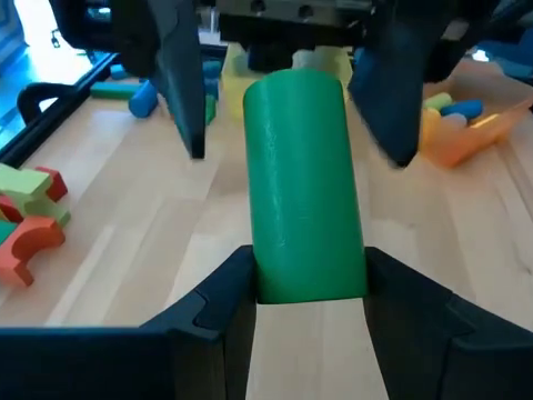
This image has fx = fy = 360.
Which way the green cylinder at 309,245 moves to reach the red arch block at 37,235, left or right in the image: left.
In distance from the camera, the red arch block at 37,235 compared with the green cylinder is farther.
